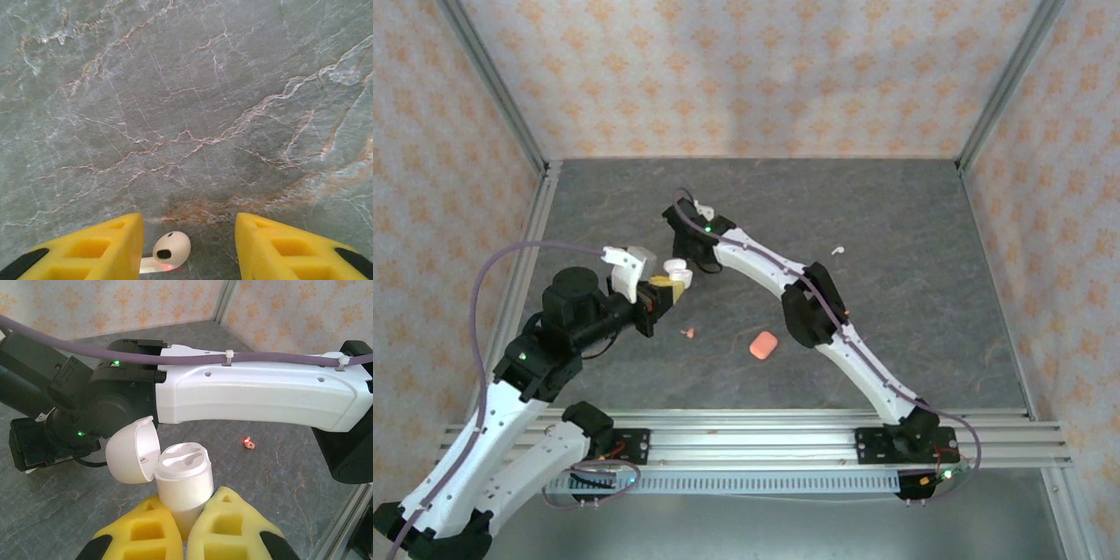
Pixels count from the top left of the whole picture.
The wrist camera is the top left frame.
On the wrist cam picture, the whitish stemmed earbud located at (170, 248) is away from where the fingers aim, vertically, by 0.7 centimetres down.
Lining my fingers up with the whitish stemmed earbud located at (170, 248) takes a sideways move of 0.8 centimetres left.
